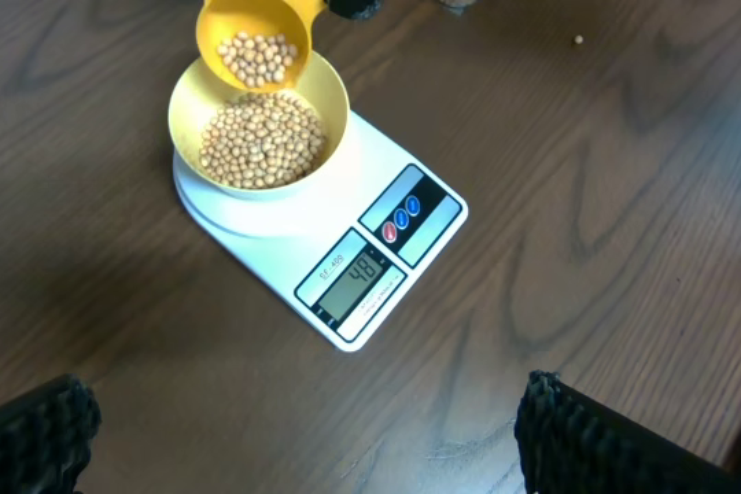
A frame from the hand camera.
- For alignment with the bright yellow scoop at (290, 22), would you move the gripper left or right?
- left
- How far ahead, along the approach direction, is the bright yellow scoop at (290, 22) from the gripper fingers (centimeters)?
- 20.4 centimeters
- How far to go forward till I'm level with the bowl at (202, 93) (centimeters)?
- 26.3 centimeters
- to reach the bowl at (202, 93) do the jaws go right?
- no
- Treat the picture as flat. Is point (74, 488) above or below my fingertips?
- below
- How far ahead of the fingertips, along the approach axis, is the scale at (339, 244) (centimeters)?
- 22.5 centimeters
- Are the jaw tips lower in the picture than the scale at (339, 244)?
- yes
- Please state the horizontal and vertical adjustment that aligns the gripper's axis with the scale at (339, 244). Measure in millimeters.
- right 21 millimeters, down 70 millimeters
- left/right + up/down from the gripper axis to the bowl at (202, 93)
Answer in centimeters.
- left 7.8 centimeters, up 3.1 centimeters
